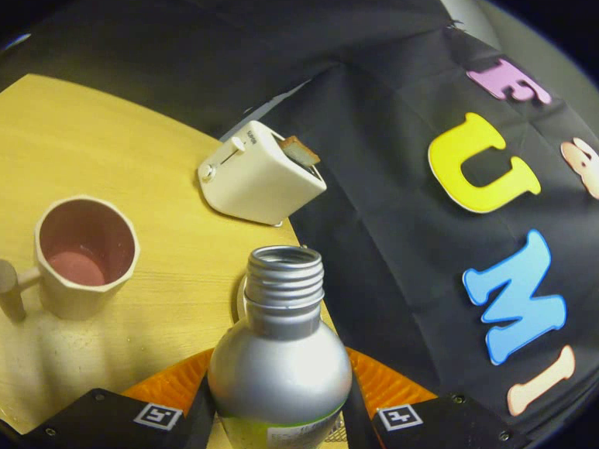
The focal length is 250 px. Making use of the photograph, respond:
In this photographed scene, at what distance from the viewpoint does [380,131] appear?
0.698 m

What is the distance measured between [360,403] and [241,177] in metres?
0.382

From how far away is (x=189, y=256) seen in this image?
32.9 cm

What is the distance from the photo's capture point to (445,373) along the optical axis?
47.1 cm

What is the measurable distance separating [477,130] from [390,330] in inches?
27.71

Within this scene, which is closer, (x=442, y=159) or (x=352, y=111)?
(x=442, y=159)

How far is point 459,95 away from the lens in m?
0.596

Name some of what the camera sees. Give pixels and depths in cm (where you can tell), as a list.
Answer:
- cream toaster (259, 176): 39.5 cm
- orange coaster (394, 388): 8.3 cm
- cup (86, 256): 18.2 cm
- silver bottle (280, 358): 8.1 cm
- wooden table (15, 157)

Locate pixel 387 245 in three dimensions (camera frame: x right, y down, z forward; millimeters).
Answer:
(229, 58, 626)

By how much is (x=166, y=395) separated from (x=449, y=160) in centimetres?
75.6

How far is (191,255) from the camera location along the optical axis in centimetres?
33.3

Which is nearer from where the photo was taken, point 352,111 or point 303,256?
point 303,256

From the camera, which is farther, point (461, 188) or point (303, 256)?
point (461, 188)

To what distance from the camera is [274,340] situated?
3.37 inches

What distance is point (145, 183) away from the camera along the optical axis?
1.169 feet

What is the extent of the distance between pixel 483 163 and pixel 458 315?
46.7 centimetres

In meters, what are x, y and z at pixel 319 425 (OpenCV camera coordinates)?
(0.011, 0.099, 0.076)

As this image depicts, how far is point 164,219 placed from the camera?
33.9 cm
